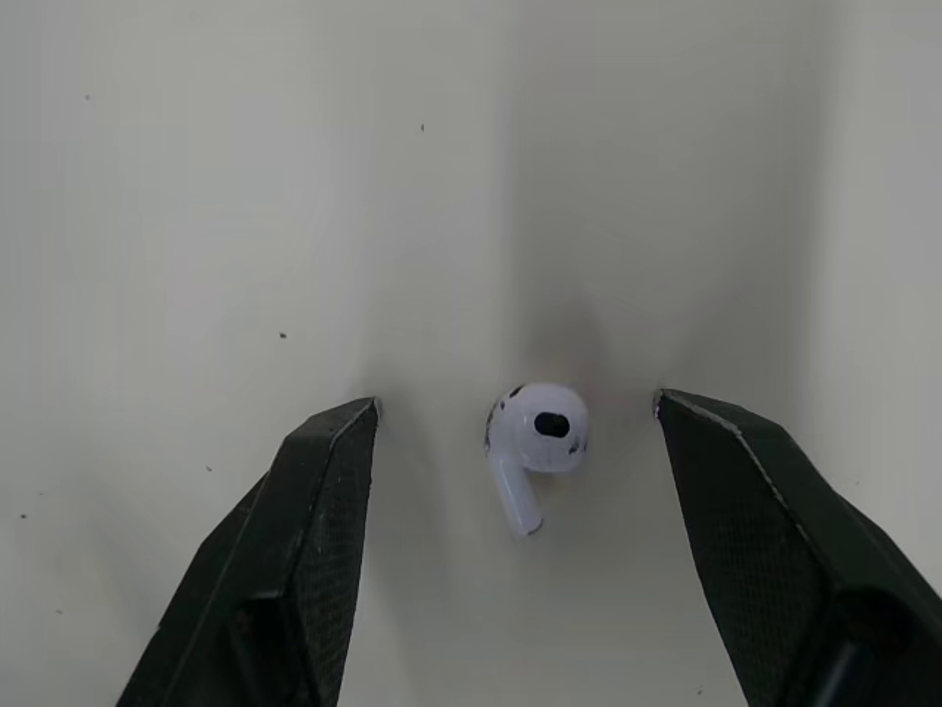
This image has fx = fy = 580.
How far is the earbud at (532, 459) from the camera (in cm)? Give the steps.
Physical span ≈ 1.6 cm
Opposite edges: (489, 459), (582, 459)
Span in pixels = 582 − 489 = 93 px
Distance = focal length × physical span / span in pixels = 580 × 1.6 / 93 = 10.0 cm
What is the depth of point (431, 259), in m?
0.096
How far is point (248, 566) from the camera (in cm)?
6.1
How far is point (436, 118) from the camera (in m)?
0.090
